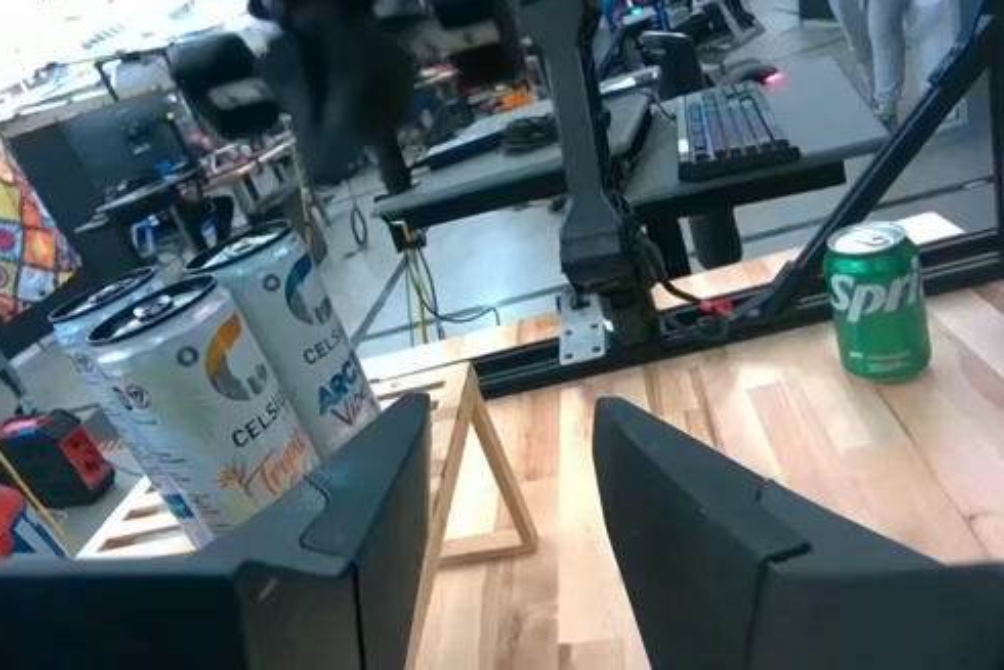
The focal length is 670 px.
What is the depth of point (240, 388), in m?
0.26
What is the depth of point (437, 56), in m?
0.34
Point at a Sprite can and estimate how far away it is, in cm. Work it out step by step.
Position in the image: (871, 261)
Edges: (866, 224), (886, 381)
Size in the image = √((886 − 866)² + (381 − 224)²) = 158 px
Real size ≈ 13.0 cm
Depth = focal length × real size ÷ size in the image = 670 × 13.0 ÷ 158 = 55.1 cm
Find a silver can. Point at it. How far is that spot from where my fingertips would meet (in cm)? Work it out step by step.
Where the fingertips would meet: pixel (514, 423), depth ≈ 11.0 cm
Silver can: pixel (181, 355), depth ≈ 24.5 cm
Forward = object depth − fingertip depth = 24.5 − 11.0 = 13.5 cm
Right of the fingertips ≈ -11.1 cm
Down from the fingertips ≈ -0.1 cm
Straight-line distance = √(forward² + right² + down²) = √(13.5² + (-11.1)² + (-0.1)²) = 17.5 cm
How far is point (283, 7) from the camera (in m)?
0.33
